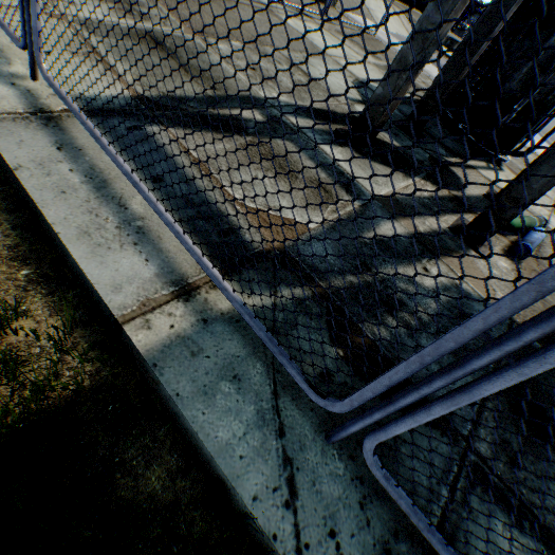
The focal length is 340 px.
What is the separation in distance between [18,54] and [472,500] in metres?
5.06

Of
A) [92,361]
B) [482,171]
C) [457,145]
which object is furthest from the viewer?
[457,145]

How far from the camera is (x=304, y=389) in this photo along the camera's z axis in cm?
198

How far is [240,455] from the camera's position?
179 centimetres

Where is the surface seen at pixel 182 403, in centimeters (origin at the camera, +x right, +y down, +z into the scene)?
(-50, 66, 182)

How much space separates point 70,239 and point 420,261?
10.7 ft

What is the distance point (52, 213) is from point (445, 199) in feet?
16.6

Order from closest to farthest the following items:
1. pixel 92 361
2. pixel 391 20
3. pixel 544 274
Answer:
pixel 544 274 → pixel 92 361 → pixel 391 20

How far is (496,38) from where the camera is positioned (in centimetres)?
90

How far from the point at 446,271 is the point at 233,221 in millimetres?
2497

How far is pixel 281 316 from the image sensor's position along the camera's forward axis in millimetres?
2443

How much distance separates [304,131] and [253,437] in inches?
156

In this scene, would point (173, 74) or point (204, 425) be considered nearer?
point (204, 425)

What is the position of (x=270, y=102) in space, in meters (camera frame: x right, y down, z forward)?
(-0.11, -2.51, 4.68)

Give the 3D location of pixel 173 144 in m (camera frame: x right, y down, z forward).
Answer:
(-0.99, -1.28, 3.15)

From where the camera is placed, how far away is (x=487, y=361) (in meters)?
1.23

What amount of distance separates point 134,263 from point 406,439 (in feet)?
6.89

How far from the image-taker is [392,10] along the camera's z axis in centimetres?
1889

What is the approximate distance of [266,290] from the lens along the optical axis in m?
2.53

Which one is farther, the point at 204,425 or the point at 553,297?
the point at 553,297

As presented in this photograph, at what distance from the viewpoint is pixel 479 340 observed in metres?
3.26

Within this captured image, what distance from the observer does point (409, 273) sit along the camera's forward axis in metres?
3.47

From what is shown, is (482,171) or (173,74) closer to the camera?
(173,74)
